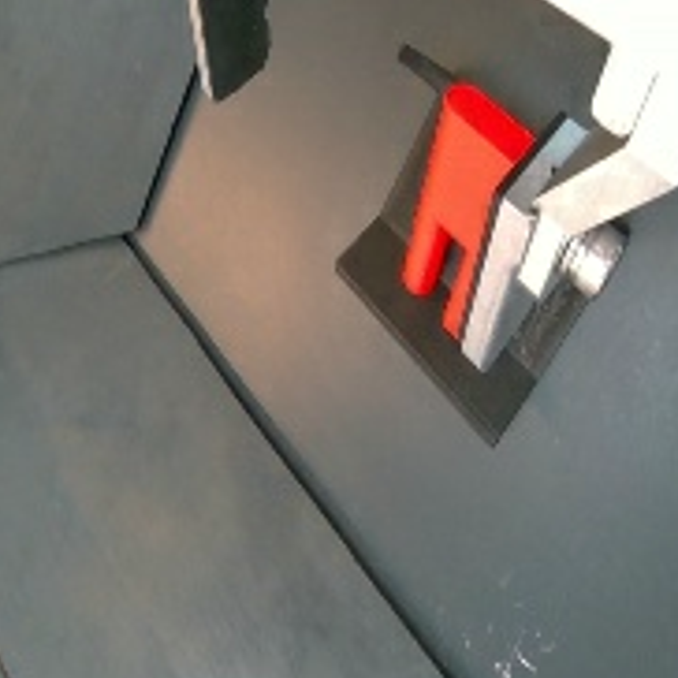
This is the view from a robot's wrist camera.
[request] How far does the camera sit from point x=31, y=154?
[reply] 43.1 cm
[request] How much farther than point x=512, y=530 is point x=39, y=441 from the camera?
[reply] 6.6 cm
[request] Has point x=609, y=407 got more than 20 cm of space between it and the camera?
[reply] yes
